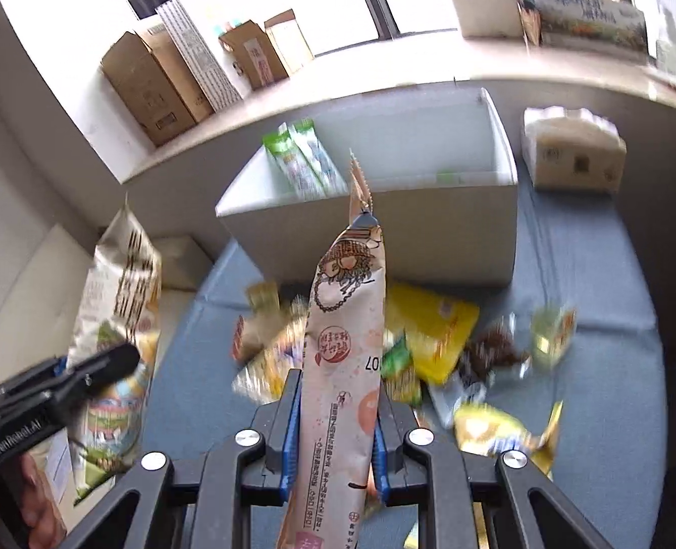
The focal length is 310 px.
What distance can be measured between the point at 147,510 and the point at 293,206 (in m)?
0.256

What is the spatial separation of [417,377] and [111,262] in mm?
232

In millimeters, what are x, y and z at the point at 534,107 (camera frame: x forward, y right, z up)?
(328, 278, 243)

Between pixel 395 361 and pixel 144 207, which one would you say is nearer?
pixel 395 361

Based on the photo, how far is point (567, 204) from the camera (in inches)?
12.08

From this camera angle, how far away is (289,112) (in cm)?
47.4

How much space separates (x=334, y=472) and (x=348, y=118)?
16.47 inches

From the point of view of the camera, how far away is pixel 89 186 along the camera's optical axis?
809mm

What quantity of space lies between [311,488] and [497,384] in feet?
0.662

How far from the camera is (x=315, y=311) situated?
9.9 centimetres

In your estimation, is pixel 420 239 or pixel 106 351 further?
pixel 420 239

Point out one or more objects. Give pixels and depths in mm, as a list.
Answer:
- blue cushion (588, 278): 240 mm
- white bin (437, 222): 243 mm
- slim pink snack packet (344, 378): 88 mm

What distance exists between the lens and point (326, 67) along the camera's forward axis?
2.120 ft

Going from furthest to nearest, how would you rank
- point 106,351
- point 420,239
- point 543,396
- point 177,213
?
1. point 177,213
2. point 420,239
3. point 543,396
4. point 106,351

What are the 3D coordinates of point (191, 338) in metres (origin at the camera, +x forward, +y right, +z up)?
(0.380, -0.198, -0.084)

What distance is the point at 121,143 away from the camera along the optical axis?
0.733 metres

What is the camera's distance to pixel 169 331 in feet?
2.758

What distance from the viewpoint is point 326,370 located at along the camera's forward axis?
0.091 m
